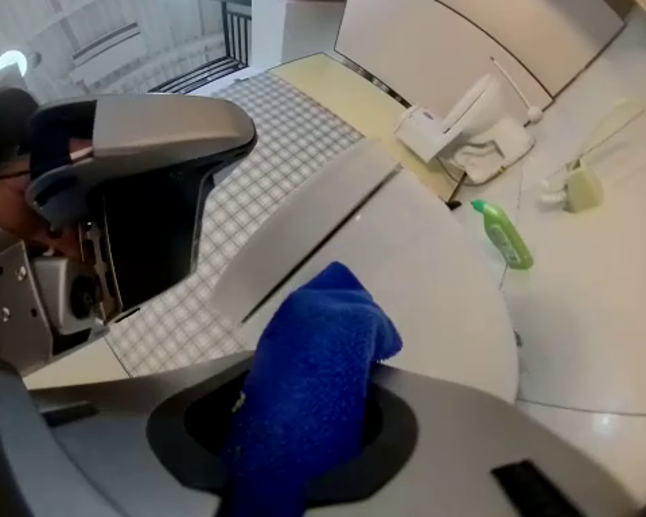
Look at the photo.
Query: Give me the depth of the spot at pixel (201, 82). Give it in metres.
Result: 1.877
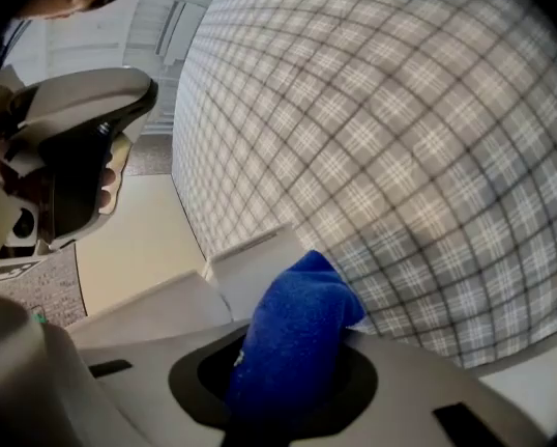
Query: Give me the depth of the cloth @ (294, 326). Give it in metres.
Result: 0.065
